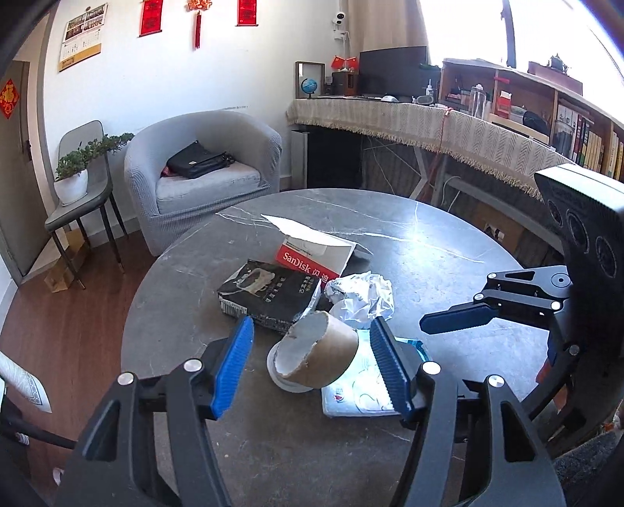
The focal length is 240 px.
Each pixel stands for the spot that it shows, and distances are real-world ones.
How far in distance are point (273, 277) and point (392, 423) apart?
5.67 inches

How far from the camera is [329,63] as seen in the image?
1.382 metres

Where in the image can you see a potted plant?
(74, 183)

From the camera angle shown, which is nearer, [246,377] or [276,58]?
[246,377]

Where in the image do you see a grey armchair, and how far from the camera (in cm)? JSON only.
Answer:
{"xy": [218, 185], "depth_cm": 94.3}

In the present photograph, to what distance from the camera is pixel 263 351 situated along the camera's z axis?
16.7 cm

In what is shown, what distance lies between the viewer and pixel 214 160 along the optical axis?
106.1 cm

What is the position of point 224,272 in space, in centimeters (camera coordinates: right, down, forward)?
(-8.8, 1.5, 23.7)

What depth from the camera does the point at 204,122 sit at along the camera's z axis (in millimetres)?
1149

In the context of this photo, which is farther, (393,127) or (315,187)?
(315,187)

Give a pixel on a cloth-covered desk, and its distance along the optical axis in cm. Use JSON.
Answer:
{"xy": [428, 124], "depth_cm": 74.0}

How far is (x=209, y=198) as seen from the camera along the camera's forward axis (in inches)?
37.00

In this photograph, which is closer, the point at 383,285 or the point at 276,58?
the point at 383,285

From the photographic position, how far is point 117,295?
34.19 inches

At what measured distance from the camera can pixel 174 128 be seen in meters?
1.065

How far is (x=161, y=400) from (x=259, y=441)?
83 mm

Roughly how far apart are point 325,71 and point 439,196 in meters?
1.262

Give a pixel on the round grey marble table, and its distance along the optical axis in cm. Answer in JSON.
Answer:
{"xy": [428, 242], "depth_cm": 29.2}

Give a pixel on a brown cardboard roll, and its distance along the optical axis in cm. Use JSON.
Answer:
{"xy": [320, 358], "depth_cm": 11.1}

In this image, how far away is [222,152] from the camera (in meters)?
1.099

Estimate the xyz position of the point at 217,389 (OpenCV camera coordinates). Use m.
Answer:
(-0.031, 0.044, 0.068)

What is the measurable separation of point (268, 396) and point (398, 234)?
9.94 inches
